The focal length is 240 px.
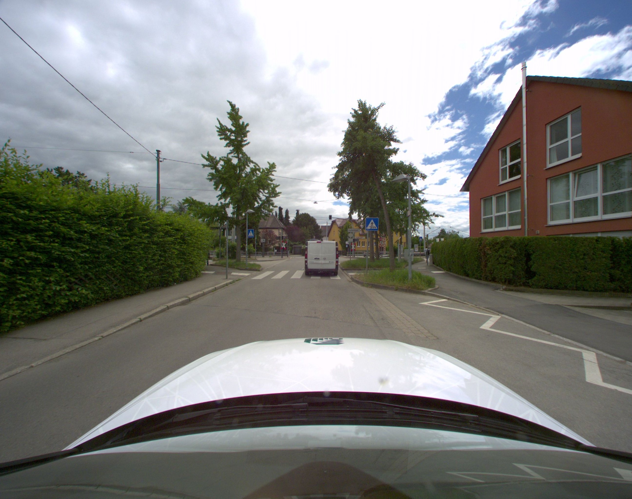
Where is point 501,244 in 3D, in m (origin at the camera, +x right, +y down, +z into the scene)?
(6.60, -0.11, 8.63)

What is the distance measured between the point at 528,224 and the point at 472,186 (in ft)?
17.9

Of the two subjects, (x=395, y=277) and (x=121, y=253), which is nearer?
(x=121, y=253)

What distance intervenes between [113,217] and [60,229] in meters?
1.56

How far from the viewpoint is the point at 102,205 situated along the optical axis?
20.6ft

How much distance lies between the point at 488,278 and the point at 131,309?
11989mm

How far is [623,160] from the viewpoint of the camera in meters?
8.85

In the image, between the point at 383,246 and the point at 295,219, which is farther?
the point at 295,219

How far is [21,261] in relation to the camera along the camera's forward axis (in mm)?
4382

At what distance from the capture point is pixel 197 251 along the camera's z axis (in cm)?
1124

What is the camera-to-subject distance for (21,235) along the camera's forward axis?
457 cm

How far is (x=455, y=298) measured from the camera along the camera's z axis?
6983 millimetres

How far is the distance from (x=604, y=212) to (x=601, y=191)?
2.74 feet

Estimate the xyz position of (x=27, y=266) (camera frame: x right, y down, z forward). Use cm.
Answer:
(-582, 37, 470)

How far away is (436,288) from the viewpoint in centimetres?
832

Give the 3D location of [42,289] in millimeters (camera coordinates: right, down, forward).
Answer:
(-5689, 835, 4845)

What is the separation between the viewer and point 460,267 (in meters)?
11.2

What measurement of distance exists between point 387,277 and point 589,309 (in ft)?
18.0

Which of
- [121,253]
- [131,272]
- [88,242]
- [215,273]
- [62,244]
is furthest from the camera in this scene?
[215,273]

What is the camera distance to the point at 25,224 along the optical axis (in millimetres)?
4623

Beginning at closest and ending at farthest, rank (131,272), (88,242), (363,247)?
1. (88,242)
2. (131,272)
3. (363,247)

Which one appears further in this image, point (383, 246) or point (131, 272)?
point (383, 246)

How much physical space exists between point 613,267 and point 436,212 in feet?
64.7
